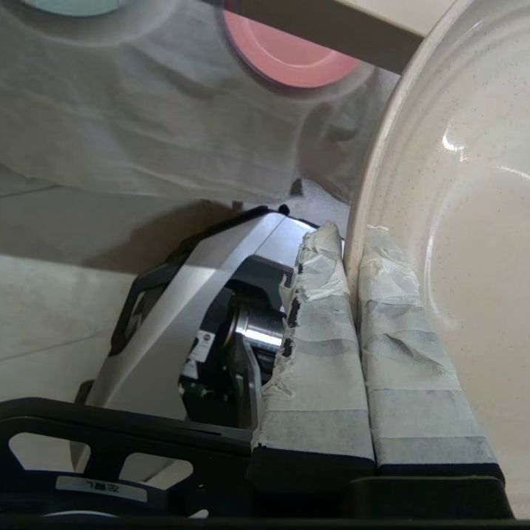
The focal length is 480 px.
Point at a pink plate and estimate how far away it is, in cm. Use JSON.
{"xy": [302, 65], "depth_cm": 56.9}
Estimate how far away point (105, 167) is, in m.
0.624
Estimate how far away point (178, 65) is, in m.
0.528
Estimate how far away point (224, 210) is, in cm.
106.1
